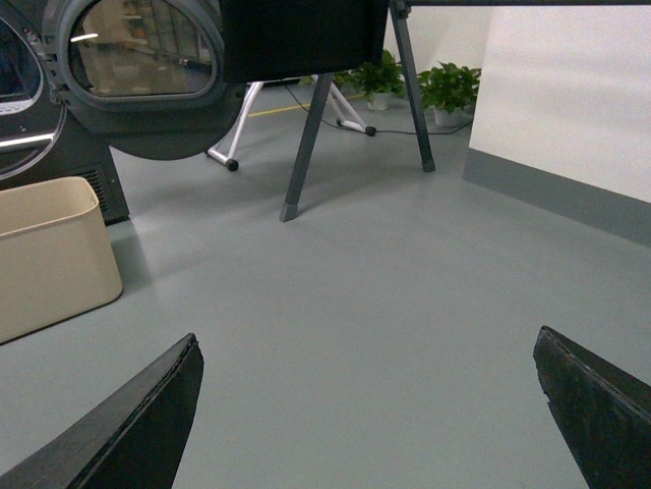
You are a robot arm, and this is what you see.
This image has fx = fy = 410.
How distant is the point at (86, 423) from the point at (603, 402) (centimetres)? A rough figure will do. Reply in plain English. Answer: Best guess: 10 cm.
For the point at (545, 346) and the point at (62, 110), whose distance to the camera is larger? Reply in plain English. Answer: Farther: the point at (62, 110)
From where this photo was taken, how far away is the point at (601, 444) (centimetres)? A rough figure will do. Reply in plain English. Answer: Estimated at 8 cm.
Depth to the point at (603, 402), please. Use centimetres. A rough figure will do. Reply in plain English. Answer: About 8 cm from the camera.
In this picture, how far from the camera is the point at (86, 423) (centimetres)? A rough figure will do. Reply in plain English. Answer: 7 cm.
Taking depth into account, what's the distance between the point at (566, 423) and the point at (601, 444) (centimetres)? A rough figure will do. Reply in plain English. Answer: Around 1 cm, point to point.
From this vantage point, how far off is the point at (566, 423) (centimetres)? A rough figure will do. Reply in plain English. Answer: 9 cm, roughly.
